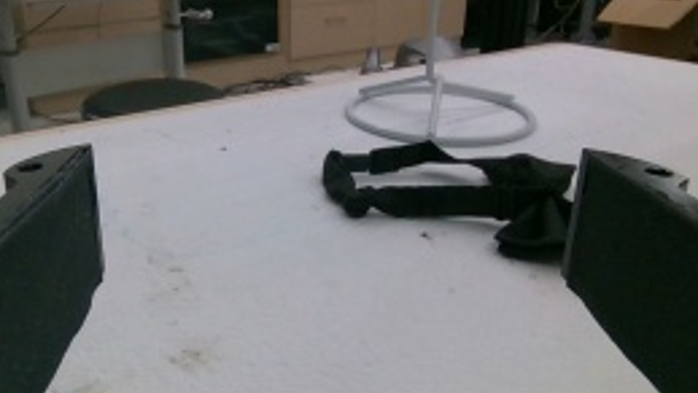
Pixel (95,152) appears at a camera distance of 0.357 meters.
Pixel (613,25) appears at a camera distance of 2.149 meters.
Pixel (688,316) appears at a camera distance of 0.078 meters.
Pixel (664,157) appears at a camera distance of 0.386 meters.
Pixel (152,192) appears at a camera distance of 0.308 meters.
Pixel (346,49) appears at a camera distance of 3.063 meters.
